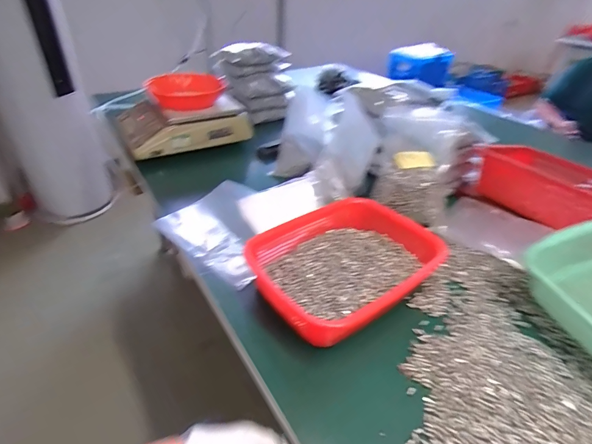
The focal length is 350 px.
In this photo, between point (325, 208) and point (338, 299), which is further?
point (325, 208)

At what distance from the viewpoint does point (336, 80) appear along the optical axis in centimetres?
146.4

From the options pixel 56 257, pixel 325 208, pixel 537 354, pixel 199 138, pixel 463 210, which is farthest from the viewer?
pixel 56 257

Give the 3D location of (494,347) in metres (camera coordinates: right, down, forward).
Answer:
(0.267, 0.170, 0.491)

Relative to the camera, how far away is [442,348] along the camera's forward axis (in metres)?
0.49

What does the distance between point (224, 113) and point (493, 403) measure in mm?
852

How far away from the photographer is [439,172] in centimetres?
65.2

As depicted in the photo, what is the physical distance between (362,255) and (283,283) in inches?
5.68

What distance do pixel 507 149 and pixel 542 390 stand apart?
541mm

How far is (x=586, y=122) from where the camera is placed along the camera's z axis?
1624 millimetres

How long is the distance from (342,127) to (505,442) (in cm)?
59.6

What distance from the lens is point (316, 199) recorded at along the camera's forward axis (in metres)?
0.73

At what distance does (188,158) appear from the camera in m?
0.95

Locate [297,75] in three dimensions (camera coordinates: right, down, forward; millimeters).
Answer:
(1, -675, 1613)

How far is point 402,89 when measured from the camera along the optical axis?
2.609ft

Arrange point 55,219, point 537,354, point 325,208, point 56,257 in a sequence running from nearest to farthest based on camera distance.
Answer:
point 537,354 → point 325,208 → point 56,257 → point 55,219

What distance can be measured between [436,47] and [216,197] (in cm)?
223.9

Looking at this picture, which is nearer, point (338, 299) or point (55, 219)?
point (338, 299)

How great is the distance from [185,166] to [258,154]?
204mm

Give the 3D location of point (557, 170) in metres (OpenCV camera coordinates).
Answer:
(0.585, -0.117, 0.825)

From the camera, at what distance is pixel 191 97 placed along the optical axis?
916 millimetres

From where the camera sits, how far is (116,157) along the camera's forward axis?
2132 mm

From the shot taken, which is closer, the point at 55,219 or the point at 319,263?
the point at 319,263
